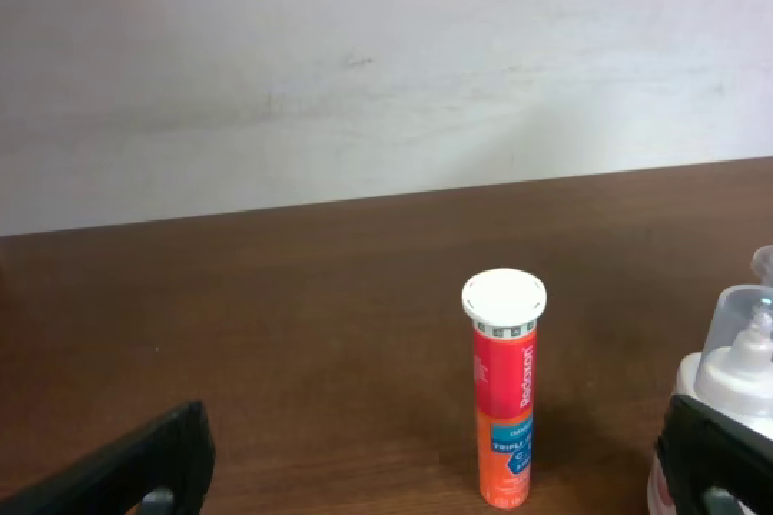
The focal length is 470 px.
Please estimate how far the white bottle lies ahead of the gripper tips along its pointing axis. A rough figure will do. Don't use digits.
seventy-six millimetres
Give me the side offset to the white bottle, measured from the fingertips. A rough figure will do. Don't use digits.
right by one hundred twenty millimetres
